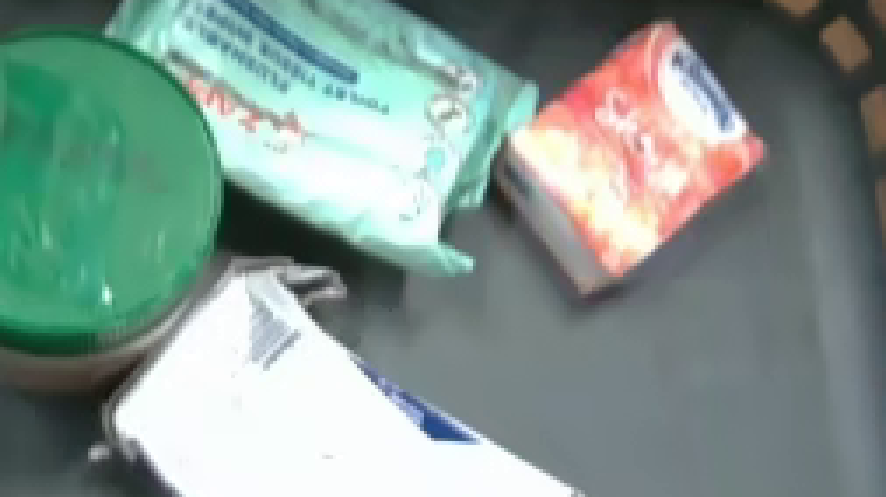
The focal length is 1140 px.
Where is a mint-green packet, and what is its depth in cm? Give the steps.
Location: (362, 113)
Edges: (126, 0), (489, 182)
Span in the image = √((489 − 126)² + (182 − 0)²) = 406 px
Actual span ≈ 11.2 cm
Distance from the camera = focal length × actual span / span in the image = 1140 × 11.2 / 406 = 31.4 cm
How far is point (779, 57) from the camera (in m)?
0.387
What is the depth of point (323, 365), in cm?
30.3
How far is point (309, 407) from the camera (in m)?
0.300
